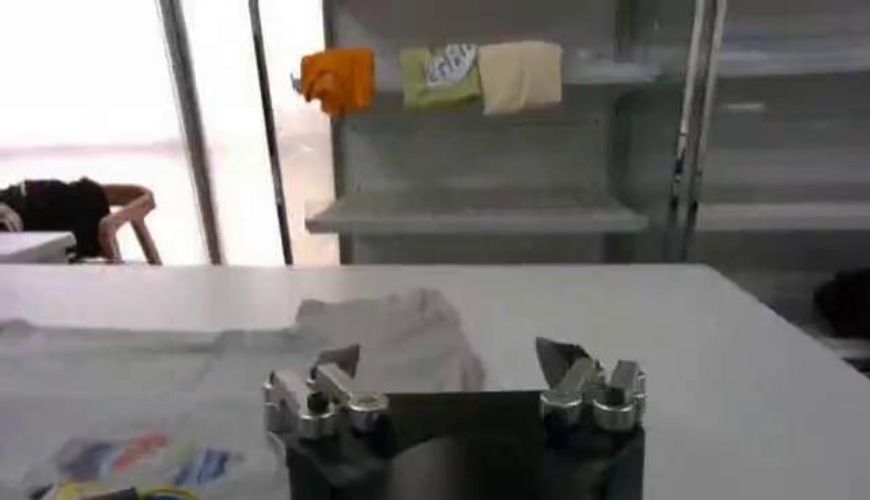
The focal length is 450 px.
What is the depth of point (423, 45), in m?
1.445
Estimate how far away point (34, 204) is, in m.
1.657
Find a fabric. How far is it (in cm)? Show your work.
Pixel: (521, 64)
Endpoints: (482, 80), (560, 73)
Size in the image = sqrt((560 - 482)**2 + (80 - 73)**2) = 78 px
Actual size ~ 18.6 cm
Depth = focal length * actual size / size in the image = 450 * 18.6 / 78 = 107.3 cm
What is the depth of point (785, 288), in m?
1.494
